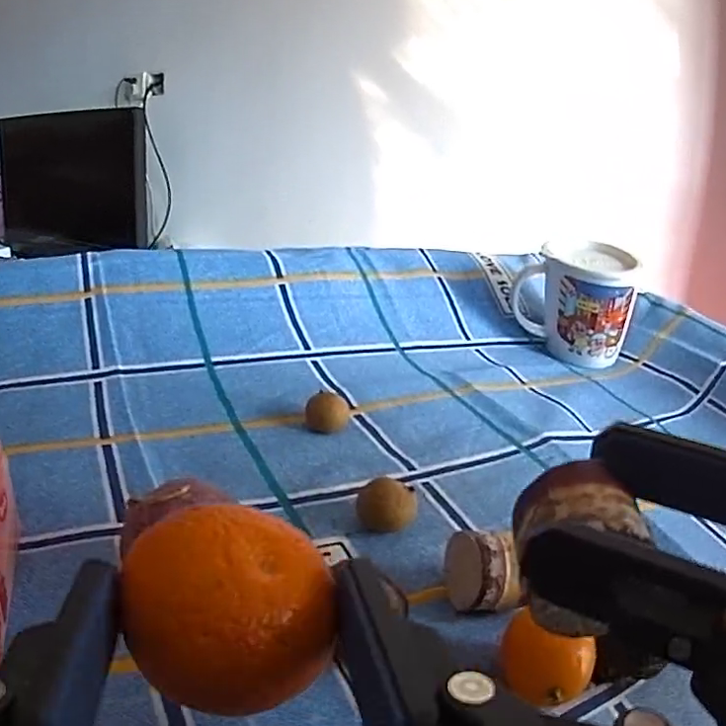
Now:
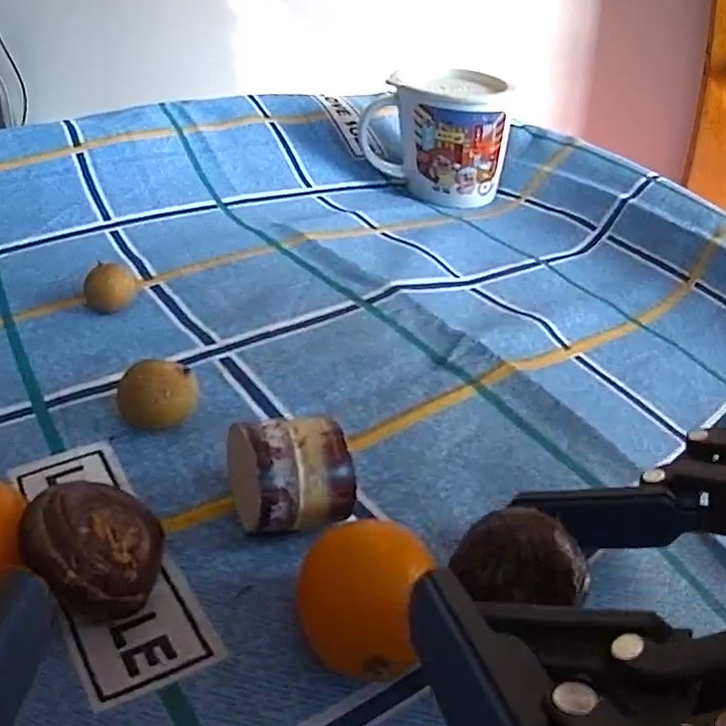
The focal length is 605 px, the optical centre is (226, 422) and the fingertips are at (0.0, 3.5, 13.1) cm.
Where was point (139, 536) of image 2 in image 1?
[399, 604]
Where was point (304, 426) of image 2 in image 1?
[508, 537]
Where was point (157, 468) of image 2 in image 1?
[388, 560]
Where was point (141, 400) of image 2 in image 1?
[382, 507]
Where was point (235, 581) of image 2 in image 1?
[453, 643]
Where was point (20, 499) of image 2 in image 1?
[318, 568]
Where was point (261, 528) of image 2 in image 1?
[472, 607]
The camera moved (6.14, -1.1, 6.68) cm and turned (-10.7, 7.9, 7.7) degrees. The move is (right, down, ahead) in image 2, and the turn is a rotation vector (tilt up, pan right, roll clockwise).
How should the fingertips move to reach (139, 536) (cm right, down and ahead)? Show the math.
In image 1: (399, 604)
Lens distortion: too large to triangulate
Estimated depth ≈ 15.7 cm
Right of the camera = (x - centre x) * depth / focal length = (139 - 226) * 15.7 / 605 = -2.3 cm
Down from the camera = (y - centre y) * depth / focal length = (536 - 422) * 15.7 / 605 = 3.0 cm
Offset = (right, down, depth) - fingertips = (-2.3, 3.0, 15.7) - (0.0, 3.5, 13.1) = (-2.3, -0.5, 2.6) cm
Would closing now pinch that exact spot? no
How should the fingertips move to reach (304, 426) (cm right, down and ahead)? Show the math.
In image 1: (508, 537)
Lens distortion: too large to triangulate
Estimated depth ≈ 16.9 cm
Right of the camera = (x - centre x) * depth / focal length = (304 - 226) * 16.9 / 605 = 2.2 cm
Down from the camera = (y - centre y) * depth / focal length = (426 - 422) * 16.9 / 605 = 0.1 cm
Offset = (right, down, depth) - fingertips = (2.2, 0.1, 16.9) - (0.0, 3.5, 13.1) = (2.2, -3.4, 3.8) cm
Would closing now pinch that exact spot? no
